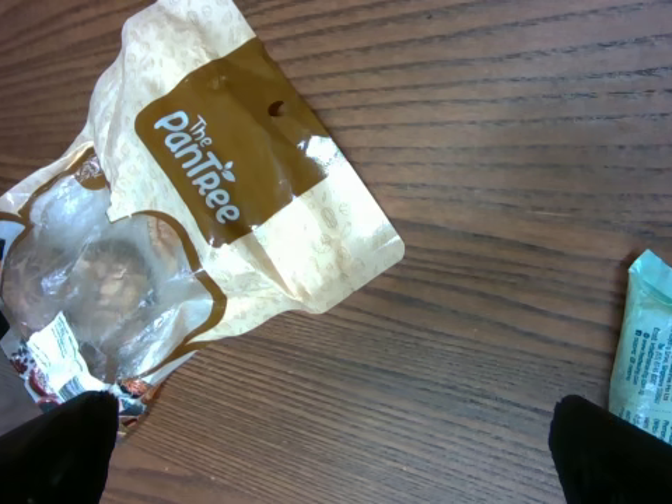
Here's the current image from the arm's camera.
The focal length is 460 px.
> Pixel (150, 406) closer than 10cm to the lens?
No
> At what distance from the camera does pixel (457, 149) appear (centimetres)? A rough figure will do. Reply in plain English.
The distance between the camera and pixel (457, 149) comes out to 17cm.
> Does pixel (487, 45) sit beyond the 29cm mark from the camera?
No
